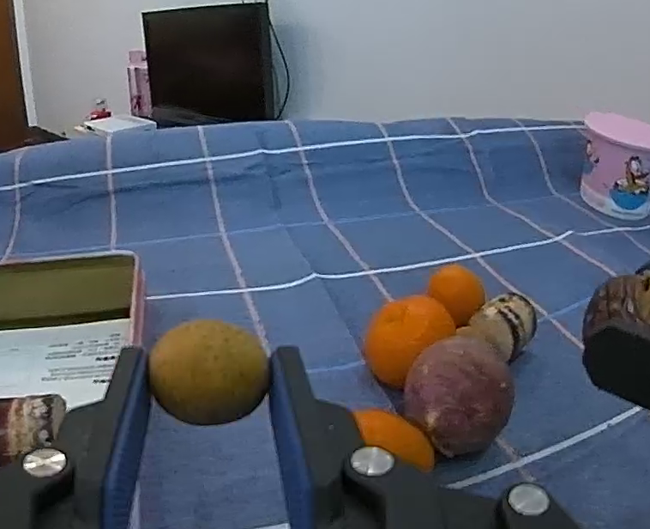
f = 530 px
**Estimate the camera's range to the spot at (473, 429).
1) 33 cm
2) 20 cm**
2

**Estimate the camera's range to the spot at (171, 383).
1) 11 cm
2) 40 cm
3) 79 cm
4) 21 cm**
1

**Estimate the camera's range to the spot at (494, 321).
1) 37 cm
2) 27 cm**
2

